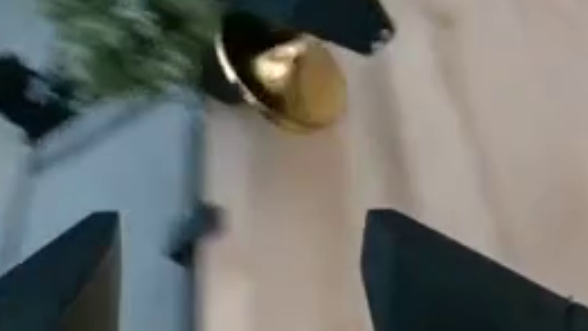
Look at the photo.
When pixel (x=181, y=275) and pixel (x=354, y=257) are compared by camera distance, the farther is pixel (x=181, y=275).
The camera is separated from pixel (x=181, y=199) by 25.7in.
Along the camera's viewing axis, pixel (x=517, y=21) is 20.5in out.
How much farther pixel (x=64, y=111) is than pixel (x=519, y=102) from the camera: 14.5in.
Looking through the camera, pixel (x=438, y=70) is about 21.4in away.
